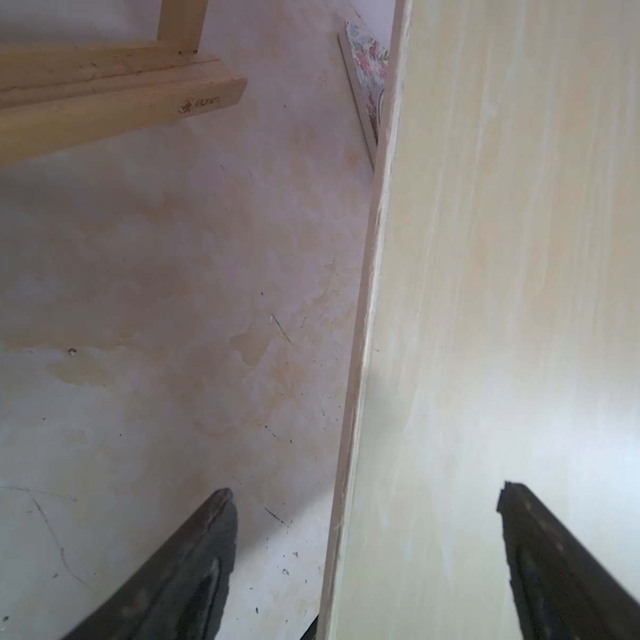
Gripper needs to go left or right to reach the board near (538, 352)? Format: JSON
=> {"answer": "right"}
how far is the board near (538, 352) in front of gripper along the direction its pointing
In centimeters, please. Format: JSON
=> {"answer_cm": 6.9}
